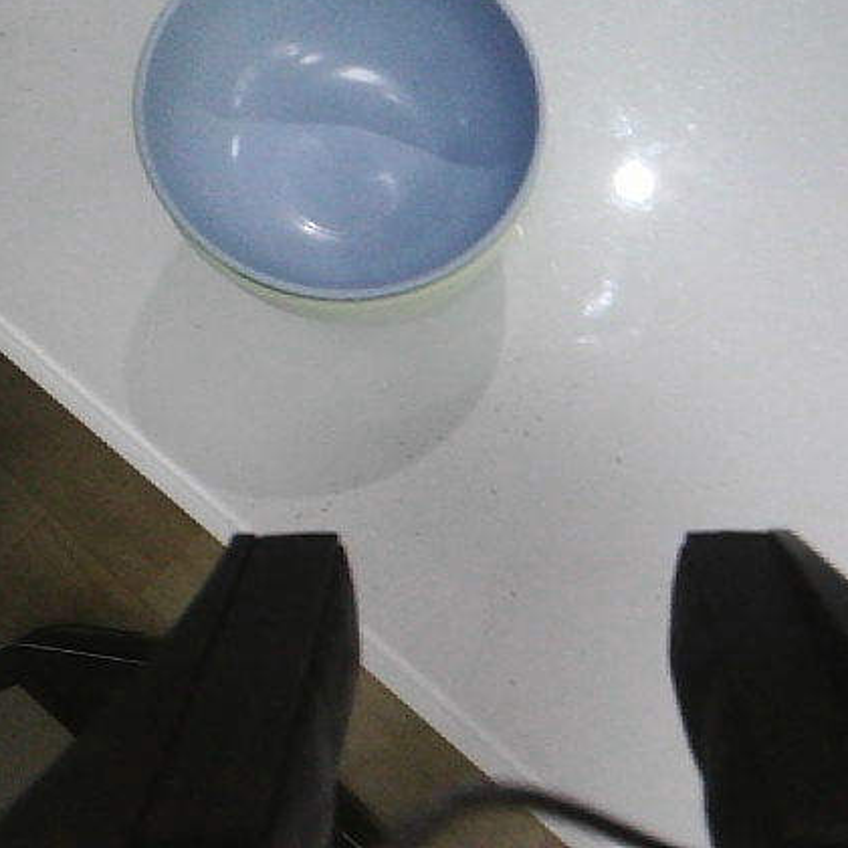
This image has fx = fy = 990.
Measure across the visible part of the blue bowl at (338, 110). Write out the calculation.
True span ≈ 13.4 cm
Edges: (136, 113), (538, 113)
Span in pixels = 538 - 136 = 402 px
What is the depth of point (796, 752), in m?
0.079
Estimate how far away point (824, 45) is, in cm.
44.6
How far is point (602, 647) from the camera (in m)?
0.343
